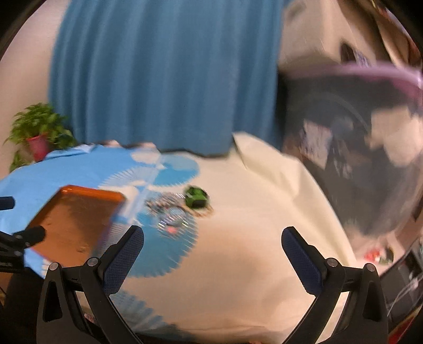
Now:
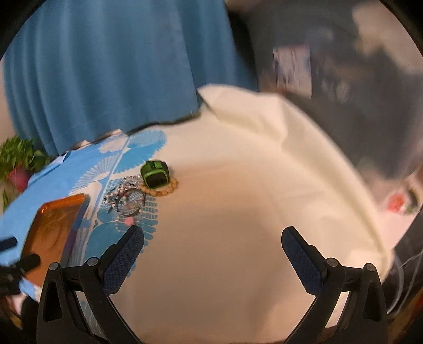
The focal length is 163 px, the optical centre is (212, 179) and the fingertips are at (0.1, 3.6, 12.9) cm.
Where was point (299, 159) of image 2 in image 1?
[304, 214]
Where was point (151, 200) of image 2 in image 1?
[191, 219]
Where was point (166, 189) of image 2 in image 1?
[204, 213]
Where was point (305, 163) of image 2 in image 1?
[308, 218]
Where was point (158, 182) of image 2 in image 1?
[197, 205]
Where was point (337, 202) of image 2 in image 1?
[327, 249]
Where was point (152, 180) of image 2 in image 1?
[195, 203]
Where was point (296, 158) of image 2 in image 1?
[301, 212]
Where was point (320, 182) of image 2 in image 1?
[316, 233]
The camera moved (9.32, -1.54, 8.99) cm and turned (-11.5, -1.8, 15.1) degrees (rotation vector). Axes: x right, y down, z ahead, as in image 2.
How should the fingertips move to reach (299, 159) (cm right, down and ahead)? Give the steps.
In image 1: (304, 214)
Lens distortion: too large to triangulate
Depth ≈ 30.6 cm
Right of the camera ≈ 18.4 cm
Down from the camera ≈ -4.0 cm
Offset = (right, down, depth) - fingertips = (18.4, -4.0, 30.6) - (0.1, 3.6, 12.9) = (18.3, -7.6, 17.7) cm
Would closing now pinch that exact spot? no
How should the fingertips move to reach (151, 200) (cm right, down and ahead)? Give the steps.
In image 1: (191, 219)
Lens distortion: too large to triangulate
Depth ≈ 28.5 cm
Right of the camera ≈ -11.2 cm
Down from the camera ≈ 4.1 cm
Offset = (right, down, depth) - fingertips = (-11.2, 4.1, 28.5) - (0.1, 3.6, 12.9) = (-11.3, 0.5, 15.6) cm
Would closing now pinch that exact spot? no
